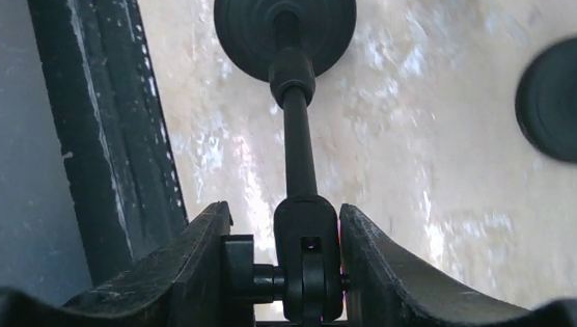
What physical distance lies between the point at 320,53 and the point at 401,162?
0.421 feet

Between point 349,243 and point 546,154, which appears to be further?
point 546,154

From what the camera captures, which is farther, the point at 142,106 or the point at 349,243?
the point at 142,106

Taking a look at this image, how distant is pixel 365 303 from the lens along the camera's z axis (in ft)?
0.31

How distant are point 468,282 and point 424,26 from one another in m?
0.23

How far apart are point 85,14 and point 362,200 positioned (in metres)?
0.32

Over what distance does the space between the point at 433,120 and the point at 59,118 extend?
1.188 feet

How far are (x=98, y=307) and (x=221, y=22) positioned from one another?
0.994ft

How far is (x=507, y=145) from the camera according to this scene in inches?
15.43

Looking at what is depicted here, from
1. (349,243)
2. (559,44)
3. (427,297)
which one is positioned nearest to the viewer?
(427,297)

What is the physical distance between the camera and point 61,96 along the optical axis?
1.473ft

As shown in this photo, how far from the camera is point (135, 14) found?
1.430ft

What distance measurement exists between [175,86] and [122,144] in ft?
0.26

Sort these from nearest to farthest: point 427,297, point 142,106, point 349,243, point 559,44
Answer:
point 427,297, point 349,243, point 559,44, point 142,106

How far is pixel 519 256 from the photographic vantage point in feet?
1.30

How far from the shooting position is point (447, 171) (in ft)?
1.32

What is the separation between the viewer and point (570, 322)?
33 millimetres

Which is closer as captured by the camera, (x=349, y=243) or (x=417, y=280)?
(x=417, y=280)

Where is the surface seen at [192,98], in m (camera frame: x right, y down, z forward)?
(-0.092, -0.063, 0.435)

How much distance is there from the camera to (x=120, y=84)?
0.44 meters

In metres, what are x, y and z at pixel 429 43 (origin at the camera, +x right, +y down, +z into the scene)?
(0.124, -0.106, 0.396)

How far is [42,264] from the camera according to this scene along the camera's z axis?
46.5 centimetres

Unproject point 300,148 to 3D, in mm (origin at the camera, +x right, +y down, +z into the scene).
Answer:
(5, -6, 176)
